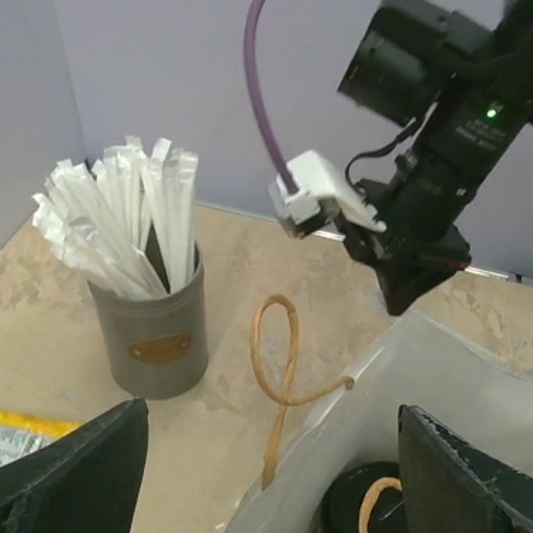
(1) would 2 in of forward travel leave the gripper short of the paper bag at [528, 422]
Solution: Yes
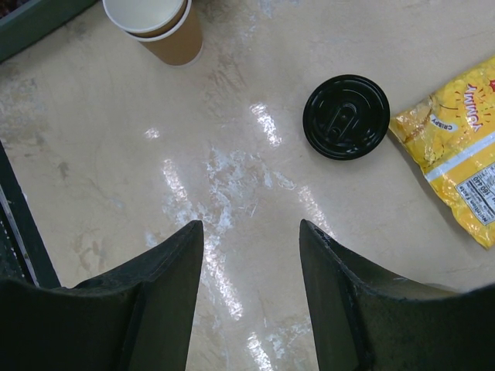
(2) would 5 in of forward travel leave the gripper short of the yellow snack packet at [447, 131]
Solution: Yes
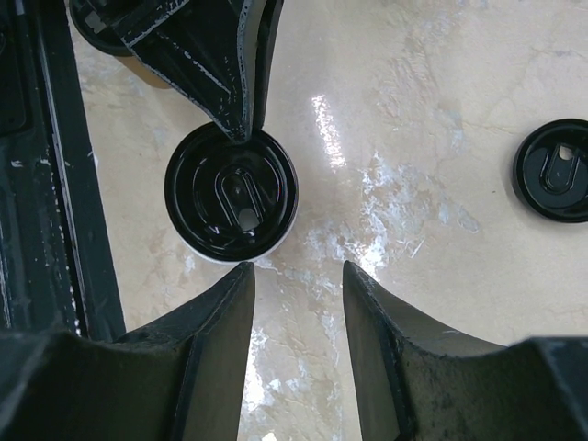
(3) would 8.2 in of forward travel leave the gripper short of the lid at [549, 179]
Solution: No
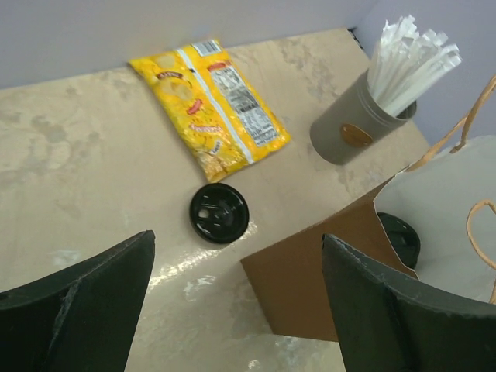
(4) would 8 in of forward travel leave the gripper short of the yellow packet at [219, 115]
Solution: Yes
